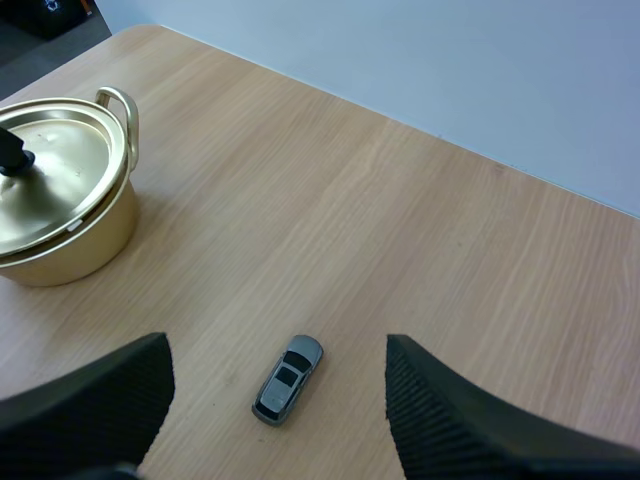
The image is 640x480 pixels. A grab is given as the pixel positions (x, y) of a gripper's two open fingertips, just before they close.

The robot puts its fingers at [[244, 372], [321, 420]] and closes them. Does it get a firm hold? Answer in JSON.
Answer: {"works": true}

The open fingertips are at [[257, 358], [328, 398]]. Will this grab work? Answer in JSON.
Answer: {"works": true}

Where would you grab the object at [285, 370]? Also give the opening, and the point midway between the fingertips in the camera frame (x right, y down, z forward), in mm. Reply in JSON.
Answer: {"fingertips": [[263, 365], [318, 396]], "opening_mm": 48, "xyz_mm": [-24, 102, 287]}

